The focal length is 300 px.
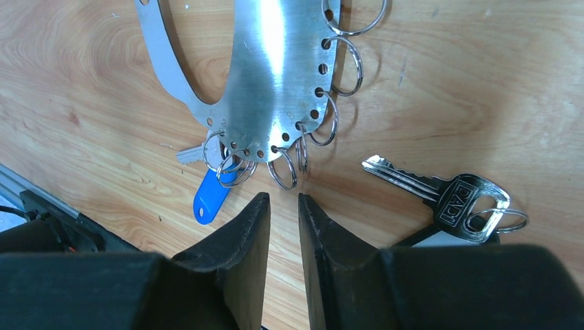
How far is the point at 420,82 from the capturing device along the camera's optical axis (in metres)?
0.106

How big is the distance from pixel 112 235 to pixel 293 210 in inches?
9.30

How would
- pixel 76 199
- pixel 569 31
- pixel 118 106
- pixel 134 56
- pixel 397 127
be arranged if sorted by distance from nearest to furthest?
pixel 569 31 → pixel 397 127 → pixel 134 56 → pixel 118 106 → pixel 76 199

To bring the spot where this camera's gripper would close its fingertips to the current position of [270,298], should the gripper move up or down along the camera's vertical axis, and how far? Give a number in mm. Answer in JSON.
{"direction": "down", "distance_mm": 71}

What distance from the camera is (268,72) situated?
131 millimetres

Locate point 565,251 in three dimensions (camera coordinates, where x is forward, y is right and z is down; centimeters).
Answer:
(9.8, 9.3, 3.0)

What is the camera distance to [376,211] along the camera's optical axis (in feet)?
0.431

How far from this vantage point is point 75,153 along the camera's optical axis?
0.287 m

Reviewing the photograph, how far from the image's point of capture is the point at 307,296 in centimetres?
16.0

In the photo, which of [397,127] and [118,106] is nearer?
[397,127]

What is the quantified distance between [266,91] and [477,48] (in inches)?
3.20

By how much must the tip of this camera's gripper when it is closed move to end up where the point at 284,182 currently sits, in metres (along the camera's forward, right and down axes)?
(0.006, 0.004, -0.008)

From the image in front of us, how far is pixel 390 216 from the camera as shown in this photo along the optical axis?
0.128 m

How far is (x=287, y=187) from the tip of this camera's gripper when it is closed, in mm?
8

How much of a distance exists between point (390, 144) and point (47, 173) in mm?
401

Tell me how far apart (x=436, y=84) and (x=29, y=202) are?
1.626 feet

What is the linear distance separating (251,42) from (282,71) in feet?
0.066

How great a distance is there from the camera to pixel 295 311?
0.600 feet

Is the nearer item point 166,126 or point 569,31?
point 569,31

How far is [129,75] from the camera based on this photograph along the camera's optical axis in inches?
7.83

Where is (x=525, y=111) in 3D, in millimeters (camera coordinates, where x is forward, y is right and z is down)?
(92, 75, -17)

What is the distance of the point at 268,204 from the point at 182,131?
8.8cm

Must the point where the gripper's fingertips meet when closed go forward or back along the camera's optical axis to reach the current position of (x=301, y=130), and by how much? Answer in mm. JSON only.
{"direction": "back", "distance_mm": 18}

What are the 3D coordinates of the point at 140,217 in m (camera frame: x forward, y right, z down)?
(0.255, -0.129, 0.047)

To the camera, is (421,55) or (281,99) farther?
(281,99)

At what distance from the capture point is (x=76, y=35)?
22.0 centimetres

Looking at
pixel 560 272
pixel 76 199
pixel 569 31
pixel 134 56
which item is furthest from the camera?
pixel 76 199
